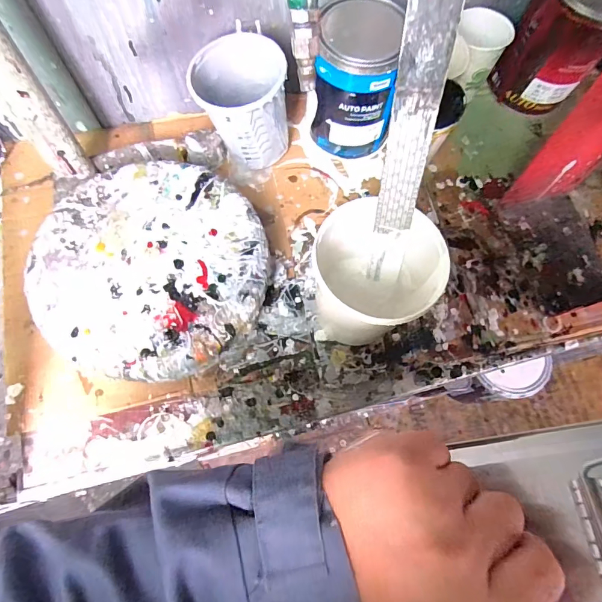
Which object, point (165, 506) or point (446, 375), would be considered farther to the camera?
point (446, 375)

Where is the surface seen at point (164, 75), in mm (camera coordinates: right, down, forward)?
(-158, -262, 474)

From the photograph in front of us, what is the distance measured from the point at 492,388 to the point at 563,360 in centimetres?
36.6

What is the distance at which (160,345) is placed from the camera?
1.180 ft

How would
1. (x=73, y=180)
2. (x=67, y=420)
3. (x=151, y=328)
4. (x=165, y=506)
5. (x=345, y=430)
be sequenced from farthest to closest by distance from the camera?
(x=345, y=430) → (x=73, y=180) → (x=67, y=420) → (x=151, y=328) → (x=165, y=506)

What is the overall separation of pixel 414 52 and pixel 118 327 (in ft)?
1.032

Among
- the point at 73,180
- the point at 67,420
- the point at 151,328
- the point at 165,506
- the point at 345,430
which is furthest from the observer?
the point at 345,430

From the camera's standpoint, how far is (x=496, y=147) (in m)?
0.534

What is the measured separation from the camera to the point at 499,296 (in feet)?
1.522

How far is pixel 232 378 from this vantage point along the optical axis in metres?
0.420

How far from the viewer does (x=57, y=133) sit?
0.408 meters

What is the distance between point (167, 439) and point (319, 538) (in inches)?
10.44

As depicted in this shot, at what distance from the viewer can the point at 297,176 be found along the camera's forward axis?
50.3 centimetres

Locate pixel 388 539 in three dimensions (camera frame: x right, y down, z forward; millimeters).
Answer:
(39, 106, 182)

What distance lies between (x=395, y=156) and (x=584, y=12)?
30.9 centimetres

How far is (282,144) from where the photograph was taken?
0.480 metres

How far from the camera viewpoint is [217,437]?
1.351ft

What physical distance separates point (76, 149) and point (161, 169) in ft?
0.333

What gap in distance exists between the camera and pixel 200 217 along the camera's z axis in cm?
40.3

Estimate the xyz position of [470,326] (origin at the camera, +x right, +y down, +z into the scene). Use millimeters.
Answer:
(187, 28, 450)

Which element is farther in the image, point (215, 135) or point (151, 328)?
point (215, 135)

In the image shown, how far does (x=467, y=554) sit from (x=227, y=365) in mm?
294
